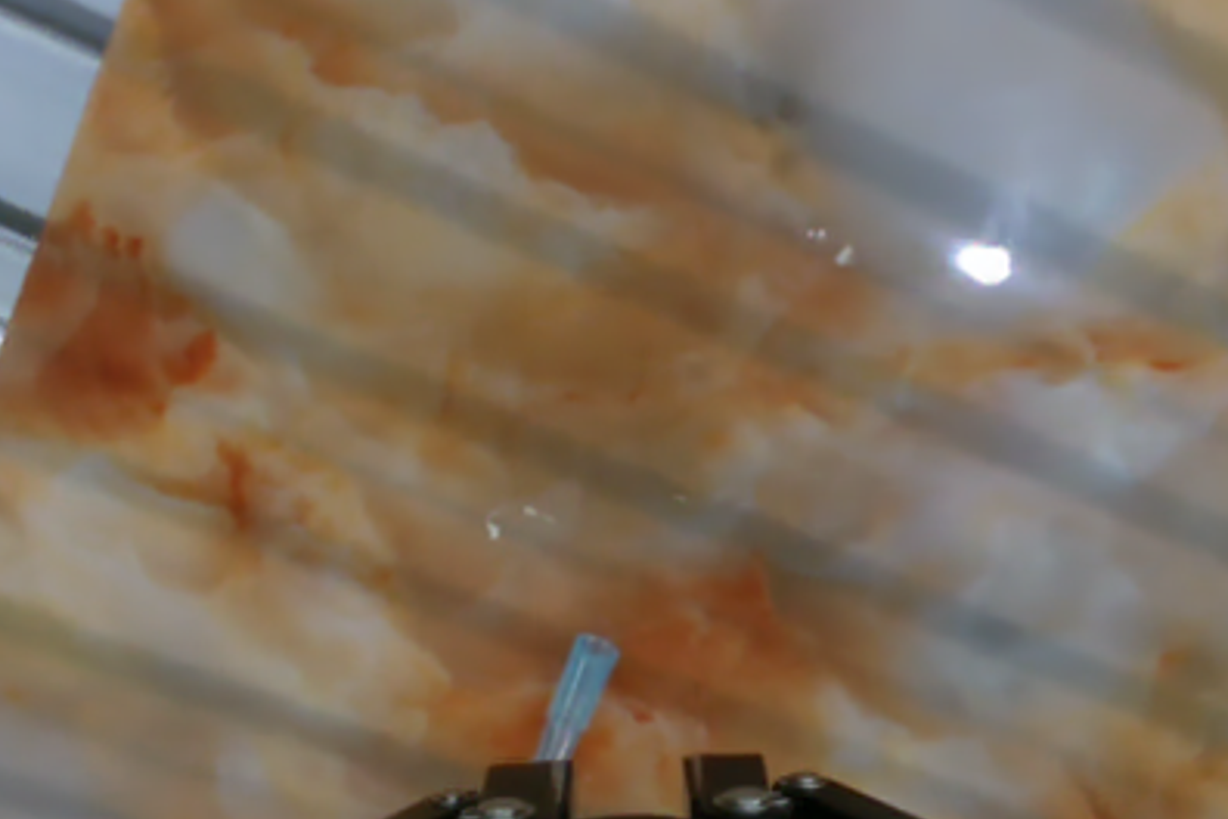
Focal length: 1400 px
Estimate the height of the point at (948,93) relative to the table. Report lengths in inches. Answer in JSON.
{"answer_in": 0.0}
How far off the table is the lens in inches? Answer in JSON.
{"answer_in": 10.4}
